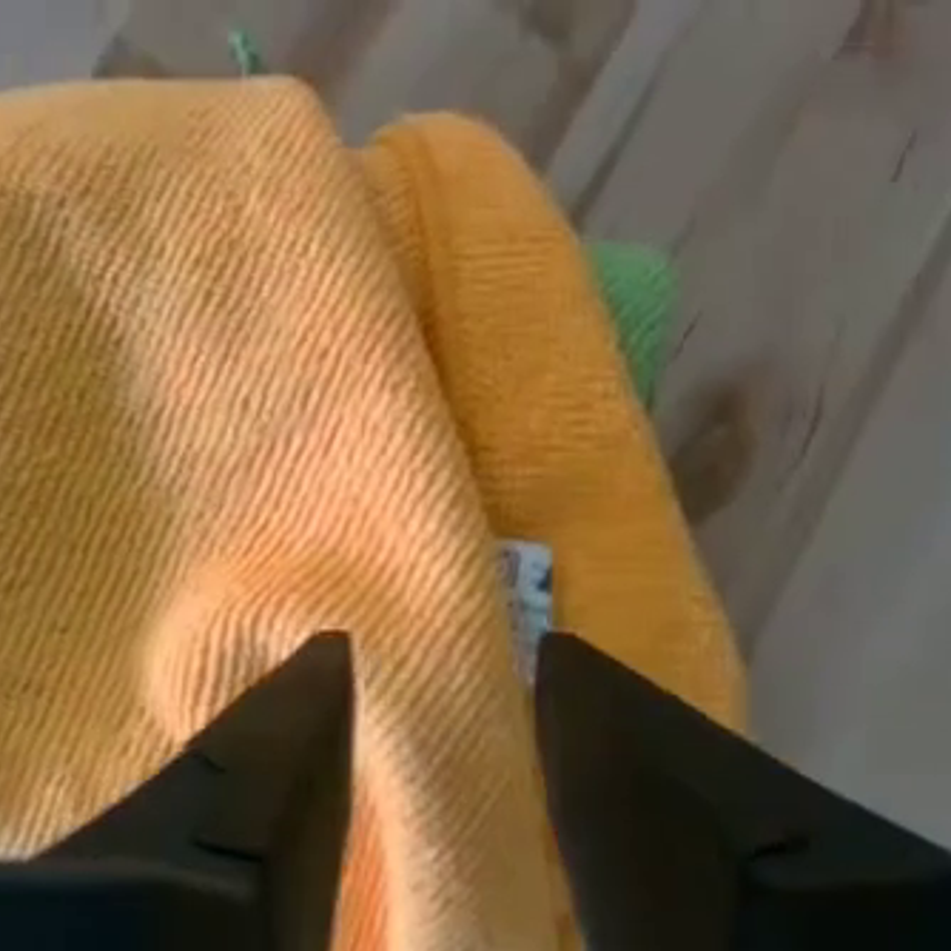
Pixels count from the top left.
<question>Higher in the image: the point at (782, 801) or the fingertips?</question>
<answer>the fingertips</answer>
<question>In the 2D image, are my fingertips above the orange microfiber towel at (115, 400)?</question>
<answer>no</answer>
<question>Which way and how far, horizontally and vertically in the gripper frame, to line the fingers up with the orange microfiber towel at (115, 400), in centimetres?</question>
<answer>left: 4.8 centimetres and up: 2.5 centimetres</answer>
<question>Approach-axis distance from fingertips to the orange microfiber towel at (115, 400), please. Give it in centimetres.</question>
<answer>3.9 centimetres</answer>
